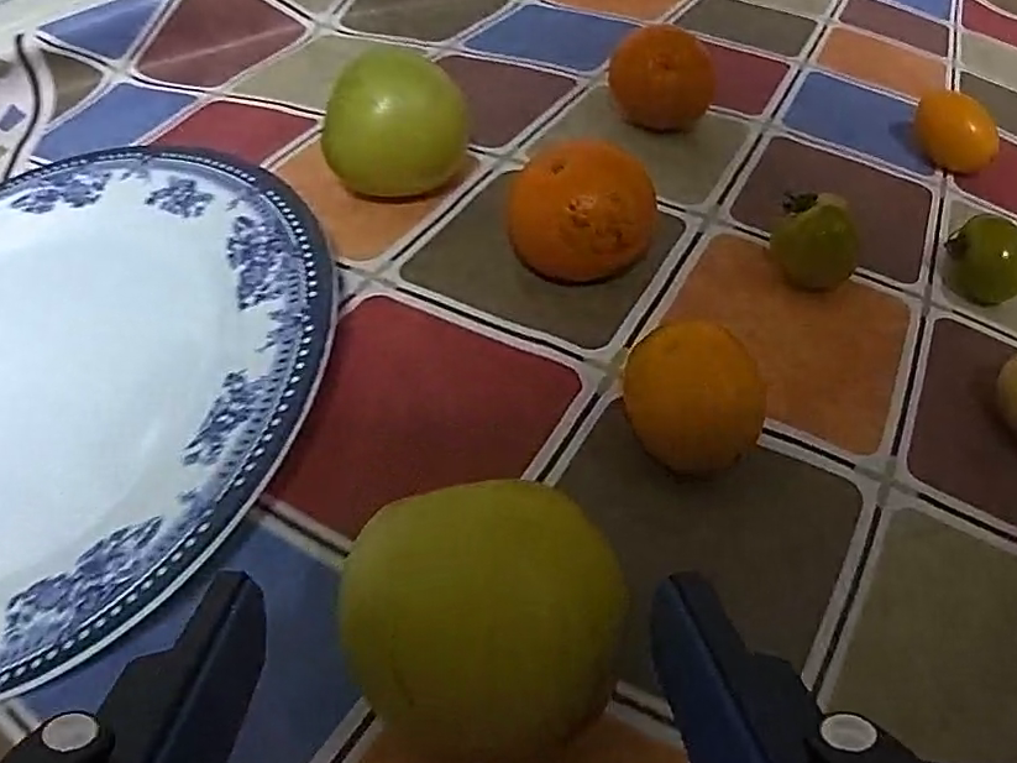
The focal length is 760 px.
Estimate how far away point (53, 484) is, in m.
0.177
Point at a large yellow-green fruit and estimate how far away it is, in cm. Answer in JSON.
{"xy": [482, 607], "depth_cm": 10.9}
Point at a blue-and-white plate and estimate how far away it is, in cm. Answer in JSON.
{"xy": [22, 428], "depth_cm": 19.1}
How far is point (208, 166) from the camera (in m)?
0.251
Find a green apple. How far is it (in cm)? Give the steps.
Pixel: (393, 127)
Endpoints: (323, 123), (467, 123)
Apparent span = 467 - 323 = 144 px
Real span: about 4.6 cm
Depth = focal length * real span / apparent span = 760 * 4.6 / 144 = 24.3 cm
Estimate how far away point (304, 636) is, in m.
0.151
